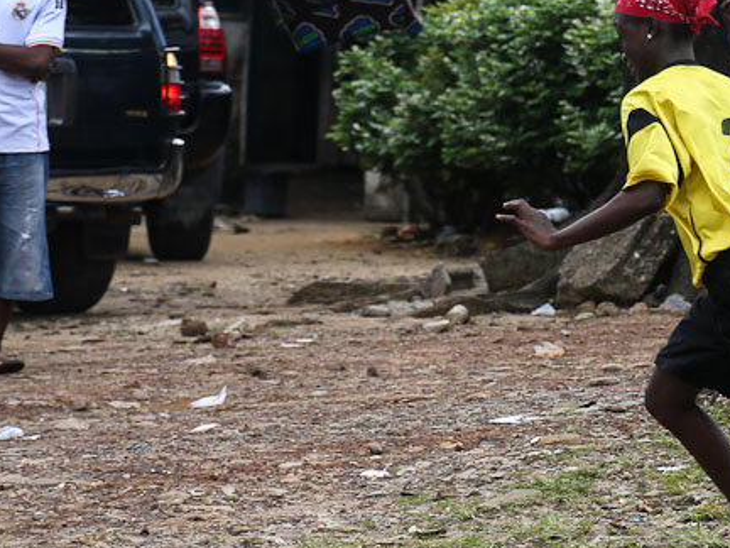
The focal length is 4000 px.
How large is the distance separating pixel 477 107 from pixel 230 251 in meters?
2.95

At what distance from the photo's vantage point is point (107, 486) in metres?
11.7

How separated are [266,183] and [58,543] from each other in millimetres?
25014

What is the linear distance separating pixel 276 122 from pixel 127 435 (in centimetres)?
2491

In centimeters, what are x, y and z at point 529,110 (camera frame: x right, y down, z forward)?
(107, -106, 2594)

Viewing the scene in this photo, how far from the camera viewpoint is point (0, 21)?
1525cm

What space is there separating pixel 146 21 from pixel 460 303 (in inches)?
84.3

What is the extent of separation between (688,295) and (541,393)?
14.4 feet

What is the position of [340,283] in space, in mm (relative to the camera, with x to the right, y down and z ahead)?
(-132, 50, 21596)

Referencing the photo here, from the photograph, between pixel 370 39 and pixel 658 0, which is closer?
pixel 658 0

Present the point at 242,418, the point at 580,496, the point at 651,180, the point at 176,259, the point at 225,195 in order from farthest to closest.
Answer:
the point at 225,195, the point at 176,259, the point at 242,418, the point at 580,496, the point at 651,180

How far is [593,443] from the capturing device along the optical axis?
1190 centimetres

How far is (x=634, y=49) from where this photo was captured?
8.73 meters

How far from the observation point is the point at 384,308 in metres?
19.5

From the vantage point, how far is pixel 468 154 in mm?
26447

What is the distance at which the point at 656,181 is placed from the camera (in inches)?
323

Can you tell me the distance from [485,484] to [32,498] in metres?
1.33

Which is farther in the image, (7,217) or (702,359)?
(7,217)

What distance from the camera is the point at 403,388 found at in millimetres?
14484

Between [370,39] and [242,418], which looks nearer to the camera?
[242,418]

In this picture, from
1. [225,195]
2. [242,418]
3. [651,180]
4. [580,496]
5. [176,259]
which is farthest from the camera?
[225,195]

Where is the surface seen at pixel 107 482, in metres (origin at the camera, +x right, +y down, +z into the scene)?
(-0.76, 0.62, 11.83)

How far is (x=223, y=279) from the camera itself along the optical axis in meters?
24.7
